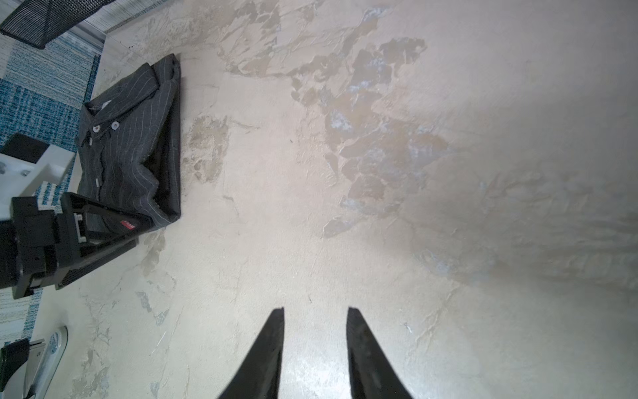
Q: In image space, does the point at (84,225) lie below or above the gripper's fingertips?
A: above
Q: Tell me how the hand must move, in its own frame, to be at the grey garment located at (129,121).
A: 29.1 cm to the left, 2.9 cm up, 31.0 cm forward
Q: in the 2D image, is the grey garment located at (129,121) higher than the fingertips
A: yes
